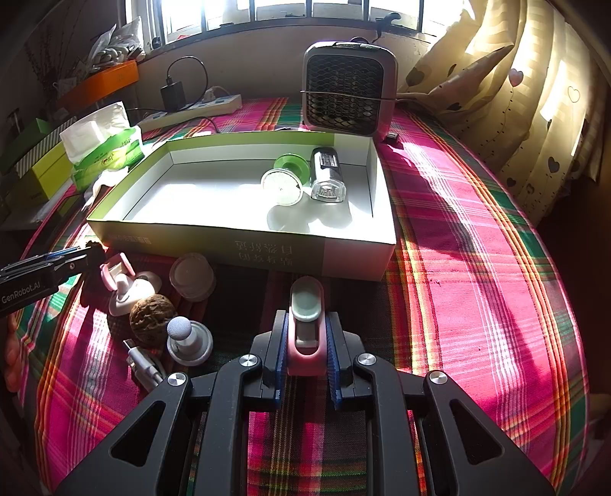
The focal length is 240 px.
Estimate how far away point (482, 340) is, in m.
0.11
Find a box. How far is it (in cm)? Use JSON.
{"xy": [194, 195], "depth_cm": 20.2}
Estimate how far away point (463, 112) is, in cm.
38.0
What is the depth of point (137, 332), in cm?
9.8
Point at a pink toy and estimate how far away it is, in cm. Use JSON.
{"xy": [306, 350], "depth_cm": 9.8}
